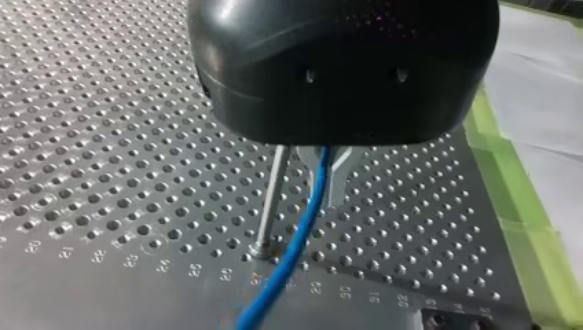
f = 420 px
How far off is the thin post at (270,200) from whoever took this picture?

Estimated at 9.8 inches.

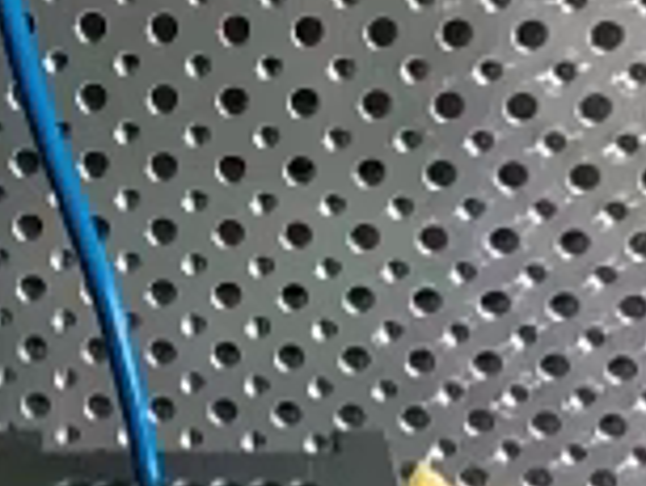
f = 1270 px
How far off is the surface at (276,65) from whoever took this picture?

Estimated at 14.3 inches.

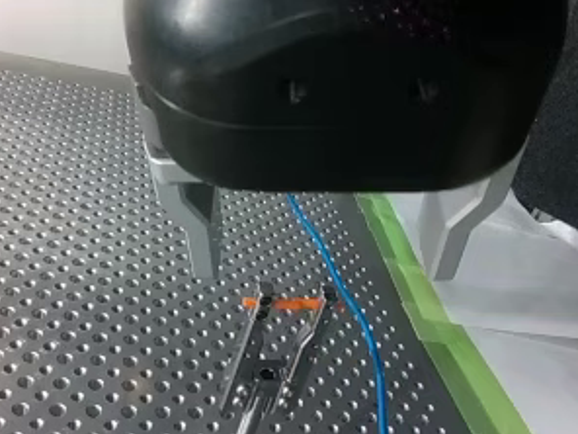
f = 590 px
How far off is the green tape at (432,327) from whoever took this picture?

Estimated at 19.9 inches.

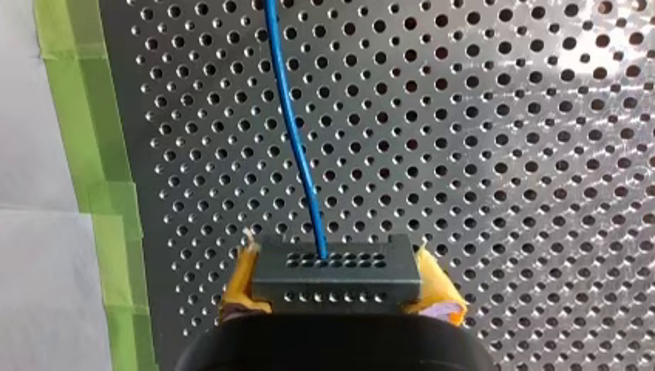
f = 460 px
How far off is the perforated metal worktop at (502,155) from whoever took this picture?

Estimated at 12.7 inches.

